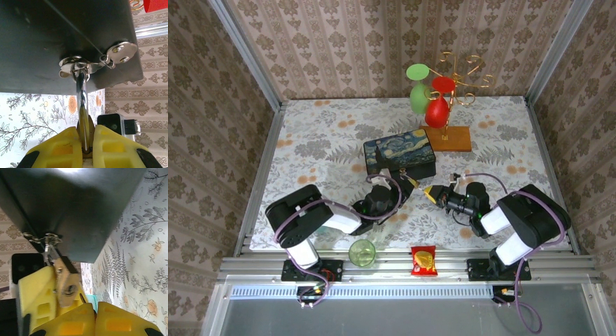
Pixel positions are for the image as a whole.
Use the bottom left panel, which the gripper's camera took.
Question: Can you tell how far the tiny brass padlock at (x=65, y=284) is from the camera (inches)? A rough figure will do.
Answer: 4 in.

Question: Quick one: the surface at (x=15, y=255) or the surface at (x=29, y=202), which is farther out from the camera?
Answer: The surface at (x=15, y=255).

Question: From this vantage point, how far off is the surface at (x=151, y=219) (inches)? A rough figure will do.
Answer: 6 in.

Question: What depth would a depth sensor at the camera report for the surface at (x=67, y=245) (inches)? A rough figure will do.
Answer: 7 in.

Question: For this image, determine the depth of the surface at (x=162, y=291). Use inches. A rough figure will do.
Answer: 6 in.

